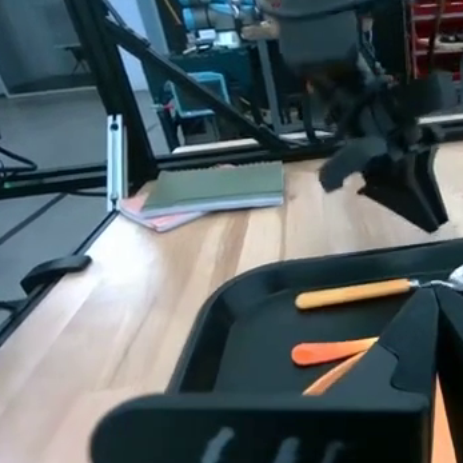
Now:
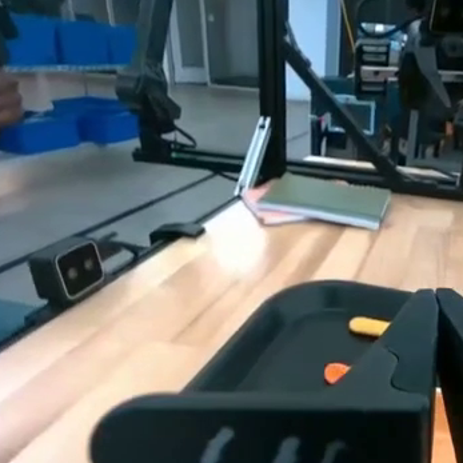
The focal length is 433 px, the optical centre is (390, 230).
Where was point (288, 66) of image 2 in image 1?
[123, 50]
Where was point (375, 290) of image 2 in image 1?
[312, 262]
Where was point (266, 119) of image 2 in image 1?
[116, 117]
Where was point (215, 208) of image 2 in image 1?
[92, 231]
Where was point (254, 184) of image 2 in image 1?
[127, 193]
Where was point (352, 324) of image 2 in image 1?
[298, 302]
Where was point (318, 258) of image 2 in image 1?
[233, 249]
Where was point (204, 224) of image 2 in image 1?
[87, 252]
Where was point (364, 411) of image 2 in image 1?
on the gripper
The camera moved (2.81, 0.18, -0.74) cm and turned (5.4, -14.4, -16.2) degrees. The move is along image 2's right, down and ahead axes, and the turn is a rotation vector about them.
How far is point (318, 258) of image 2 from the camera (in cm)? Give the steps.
Same point in image 1: (233, 249)
Lens distortion: small
With the camera's turn undone = (233, 249) rotated by (-5.4, 14.4, 16.2) degrees = (342, 260)
Shift in x = 342 - 318 = 24 px
Pixels from centre = 342 - 390 = -48 px
Depth = (focal length * move right - pixels from centre * move ahead) / shift = (433 * 2.81 - (-48) * (-0.74)) / 24 = (1216.73 - 35.52) / 24 = 1181.21 / 24 = 49.2 cm
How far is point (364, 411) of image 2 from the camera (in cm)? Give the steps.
Same point in image 1: it moves with the camera, so can't triangulate
Estimated depth ≈ 3.5 cm
